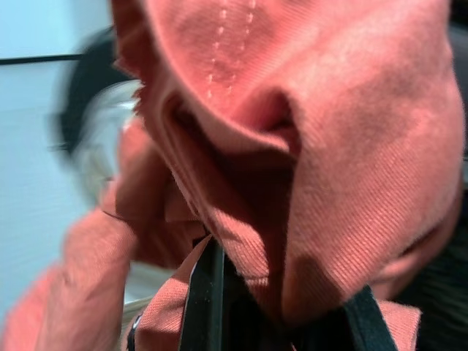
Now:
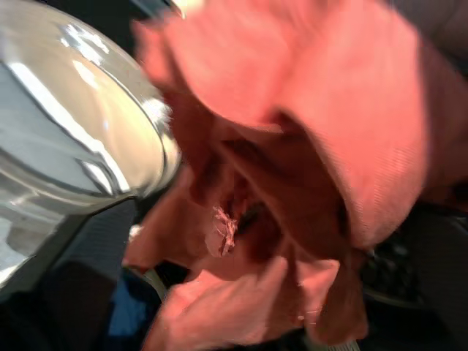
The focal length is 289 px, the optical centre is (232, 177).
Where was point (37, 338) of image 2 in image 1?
out of view
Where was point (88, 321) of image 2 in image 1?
out of view
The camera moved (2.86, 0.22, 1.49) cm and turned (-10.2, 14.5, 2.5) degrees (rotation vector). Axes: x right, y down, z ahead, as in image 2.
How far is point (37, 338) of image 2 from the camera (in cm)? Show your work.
Match in image 1: out of view, so can't triangulate
Depth: about 6.1 cm
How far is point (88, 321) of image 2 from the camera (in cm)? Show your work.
Match in image 1: out of view, so can't triangulate
Depth: about 7.6 cm
